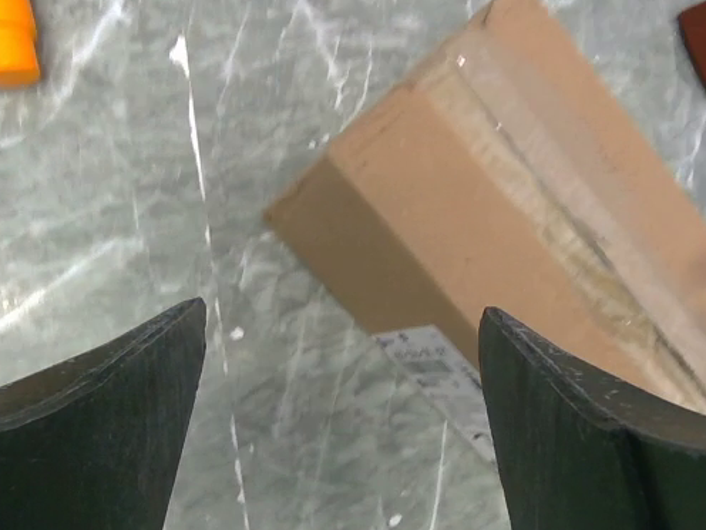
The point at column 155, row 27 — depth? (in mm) It's roughly 312 millimetres from the lens.
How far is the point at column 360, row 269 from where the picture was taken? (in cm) I'd say 27.8 centimetres.
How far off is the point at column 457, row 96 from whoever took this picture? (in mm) About 256 millimetres.
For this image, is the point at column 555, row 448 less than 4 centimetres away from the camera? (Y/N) N
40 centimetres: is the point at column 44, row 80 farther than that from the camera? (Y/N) N
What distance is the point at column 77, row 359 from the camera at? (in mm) The point at column 77, row 359 sits about 103 millimetres away.
